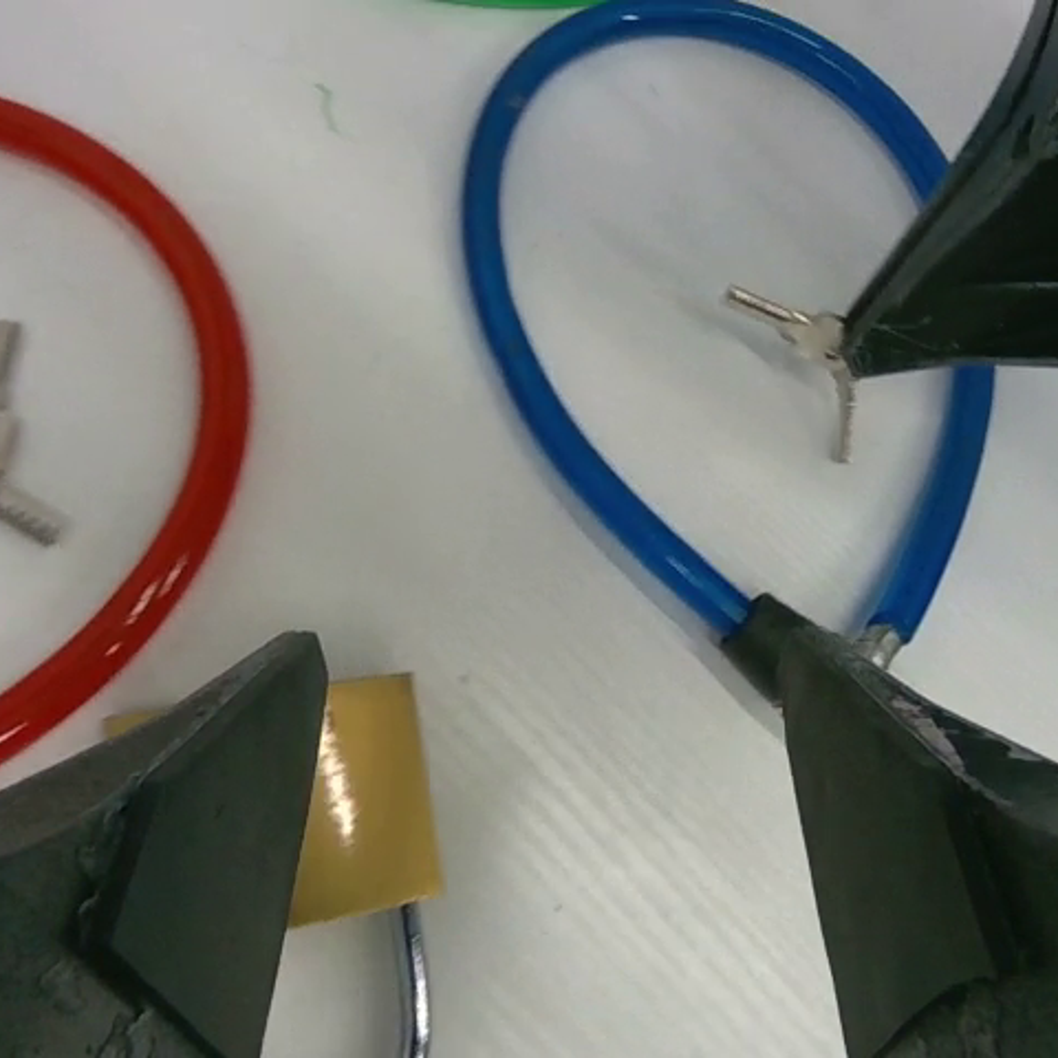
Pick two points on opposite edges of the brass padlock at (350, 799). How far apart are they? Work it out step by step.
Real size ≈ 4.9 cm
Edge pixels: (334, 687), (368, 914)
Size in pixels = √((368 - 334)² + (914 - 687)²) = 230 px
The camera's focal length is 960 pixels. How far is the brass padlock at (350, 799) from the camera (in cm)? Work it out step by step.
Depth = focal length × real size / size in pixels = 960 × 4.9 / 230 = 20.5 cm
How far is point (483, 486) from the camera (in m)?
0.253
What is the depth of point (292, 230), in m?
0.261
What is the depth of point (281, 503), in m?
0.238
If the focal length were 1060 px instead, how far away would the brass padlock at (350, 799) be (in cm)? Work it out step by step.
Depth = focal length × real size / size in pixels = 1060 × 4.9 / 230 = 22.6 cm
